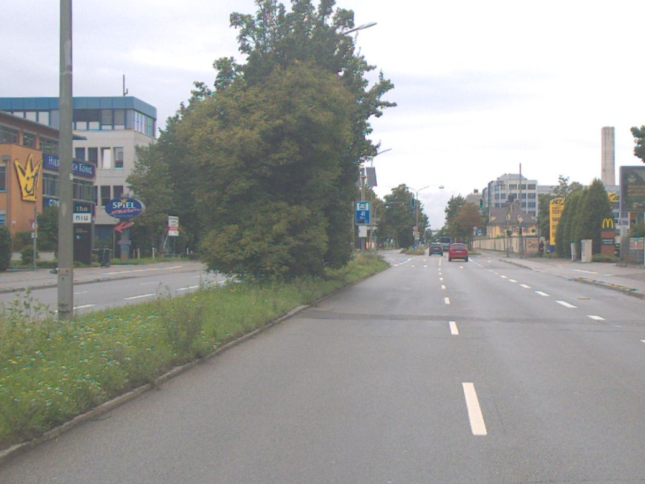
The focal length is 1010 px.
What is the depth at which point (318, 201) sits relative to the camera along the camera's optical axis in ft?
95.6

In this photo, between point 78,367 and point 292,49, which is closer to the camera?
point 78,367

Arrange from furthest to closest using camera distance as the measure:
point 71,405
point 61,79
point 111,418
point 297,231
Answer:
point 297,231
point 61,79
point 111,418
point 71,405

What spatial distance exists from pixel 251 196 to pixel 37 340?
1853 centimetres

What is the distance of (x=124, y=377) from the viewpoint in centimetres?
958

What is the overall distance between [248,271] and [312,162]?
151 inches

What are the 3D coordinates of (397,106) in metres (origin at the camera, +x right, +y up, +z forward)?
(2.57, 4.42, 34.19)

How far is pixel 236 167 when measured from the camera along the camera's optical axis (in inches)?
1003

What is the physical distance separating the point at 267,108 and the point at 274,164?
1.65 metres

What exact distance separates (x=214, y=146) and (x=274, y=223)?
94.7 inches

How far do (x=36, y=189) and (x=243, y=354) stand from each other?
63.0 meters

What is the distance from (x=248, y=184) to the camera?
25271mm

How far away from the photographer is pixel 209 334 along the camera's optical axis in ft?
45.9

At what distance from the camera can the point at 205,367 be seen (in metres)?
12.5

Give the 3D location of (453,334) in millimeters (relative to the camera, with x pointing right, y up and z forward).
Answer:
(2264, -1527, 17283)

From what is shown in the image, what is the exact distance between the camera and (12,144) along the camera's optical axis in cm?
7558

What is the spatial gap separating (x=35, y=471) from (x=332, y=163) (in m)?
21.6

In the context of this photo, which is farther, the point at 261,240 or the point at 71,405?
the point at 261,240

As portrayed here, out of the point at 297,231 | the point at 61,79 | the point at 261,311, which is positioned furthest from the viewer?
the point at 297,231

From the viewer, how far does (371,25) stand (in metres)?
42.9

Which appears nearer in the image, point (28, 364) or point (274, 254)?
point (28, 364)

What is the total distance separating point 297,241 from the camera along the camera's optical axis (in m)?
26.5

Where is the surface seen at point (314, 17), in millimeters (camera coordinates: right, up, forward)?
(-210, 5657, 26556)
